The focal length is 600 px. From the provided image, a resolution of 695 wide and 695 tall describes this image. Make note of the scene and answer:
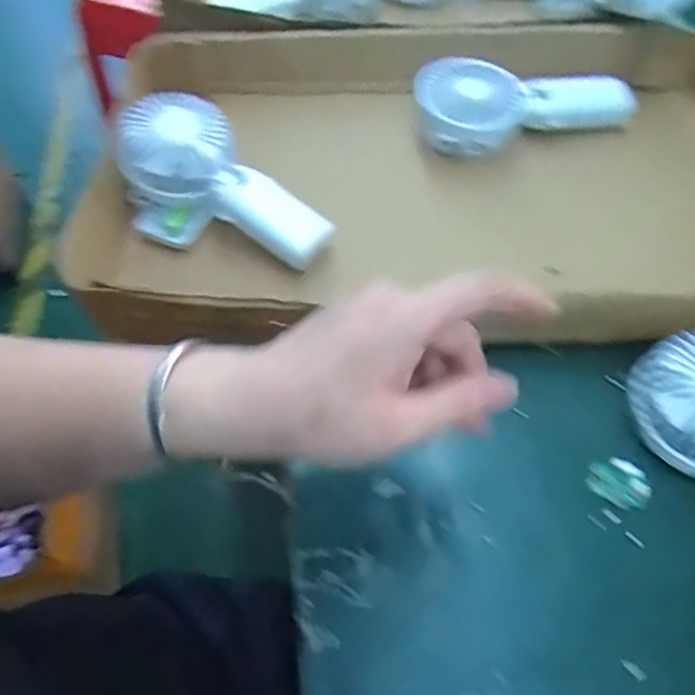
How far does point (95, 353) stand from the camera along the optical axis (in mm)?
304

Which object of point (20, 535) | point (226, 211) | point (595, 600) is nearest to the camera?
point (595, 600)

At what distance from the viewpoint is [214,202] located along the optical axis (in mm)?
464

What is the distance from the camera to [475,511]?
14.80 inches

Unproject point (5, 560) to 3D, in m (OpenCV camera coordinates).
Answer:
(-0.539, 0.335, 0.952)

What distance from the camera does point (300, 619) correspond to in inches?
13.58

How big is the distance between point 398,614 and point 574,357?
210mm

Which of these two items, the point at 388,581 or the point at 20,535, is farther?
the point at 20,535

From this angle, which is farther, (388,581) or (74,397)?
(388,581)

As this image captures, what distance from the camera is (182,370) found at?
0.277 m

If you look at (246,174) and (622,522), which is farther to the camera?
(246,174)

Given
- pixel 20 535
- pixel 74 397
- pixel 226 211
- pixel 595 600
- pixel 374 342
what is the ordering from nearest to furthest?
pixel 374 342 < pixel 74 397 < pixel 595 600 < pixel 226 211 < pixel 20 535

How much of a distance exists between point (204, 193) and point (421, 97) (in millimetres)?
202

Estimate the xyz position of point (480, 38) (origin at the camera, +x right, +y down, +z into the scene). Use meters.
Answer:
(0.131, -0.304, 0.593)

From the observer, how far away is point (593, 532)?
36.9 centimetres

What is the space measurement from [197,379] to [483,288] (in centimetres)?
13.4

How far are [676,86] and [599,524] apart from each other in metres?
0.410

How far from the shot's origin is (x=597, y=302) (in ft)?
1.286

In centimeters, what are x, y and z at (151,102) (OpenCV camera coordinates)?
(-15.2, -19.0, 46.8)

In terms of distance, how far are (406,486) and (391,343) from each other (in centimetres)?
15.4

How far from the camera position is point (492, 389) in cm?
27.3

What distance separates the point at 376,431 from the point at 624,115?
0.426 meters

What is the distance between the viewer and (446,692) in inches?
12.84
